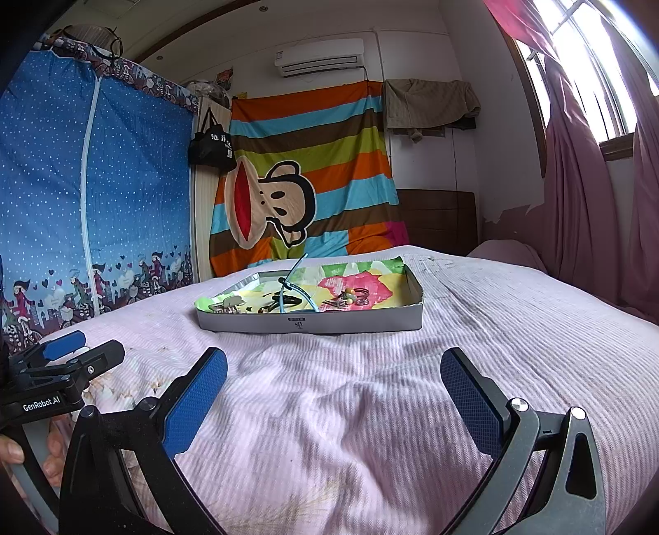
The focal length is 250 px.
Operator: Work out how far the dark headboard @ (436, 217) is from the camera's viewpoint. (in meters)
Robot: 1.734 m
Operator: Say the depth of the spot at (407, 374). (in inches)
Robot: 8.6 in
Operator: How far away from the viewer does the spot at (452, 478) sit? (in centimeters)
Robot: 10.8 cm
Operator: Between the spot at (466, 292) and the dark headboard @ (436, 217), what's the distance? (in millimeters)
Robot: 1562 mm
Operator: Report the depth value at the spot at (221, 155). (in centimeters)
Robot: 137.9 cm
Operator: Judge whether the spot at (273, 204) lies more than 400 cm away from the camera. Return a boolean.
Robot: false
